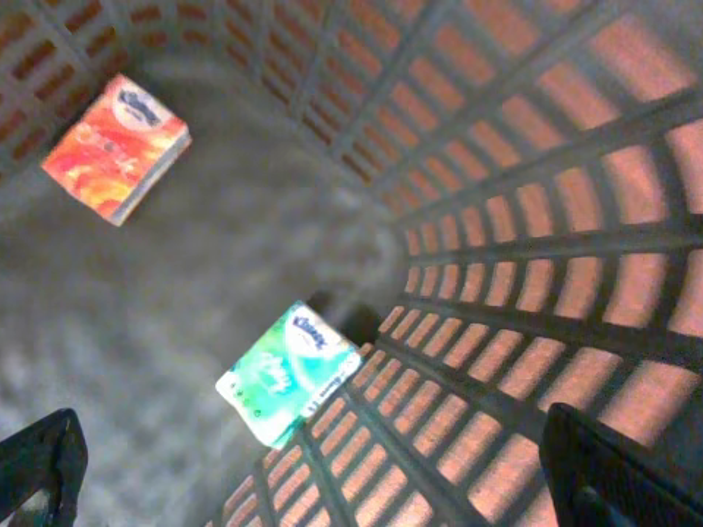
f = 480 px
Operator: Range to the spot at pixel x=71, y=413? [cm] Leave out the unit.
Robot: 8.7
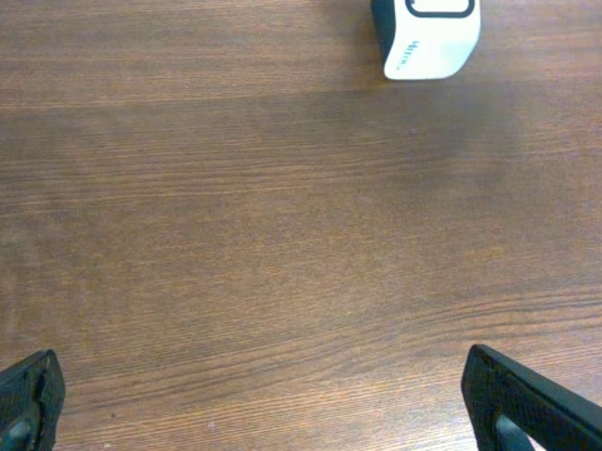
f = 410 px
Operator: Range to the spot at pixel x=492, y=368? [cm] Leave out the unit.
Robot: 8.8
